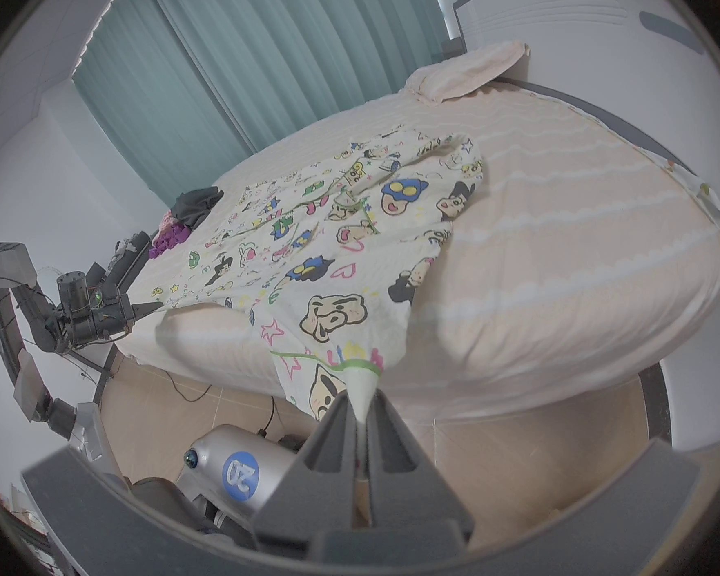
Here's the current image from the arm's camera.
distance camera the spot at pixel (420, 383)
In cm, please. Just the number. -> 18.4
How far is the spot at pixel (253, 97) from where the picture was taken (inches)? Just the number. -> 44.7
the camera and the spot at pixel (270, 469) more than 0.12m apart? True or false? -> True.
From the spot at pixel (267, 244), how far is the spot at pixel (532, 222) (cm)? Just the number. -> 35.4
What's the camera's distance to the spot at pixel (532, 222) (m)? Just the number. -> 0.171
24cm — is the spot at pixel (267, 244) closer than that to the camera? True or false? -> False.
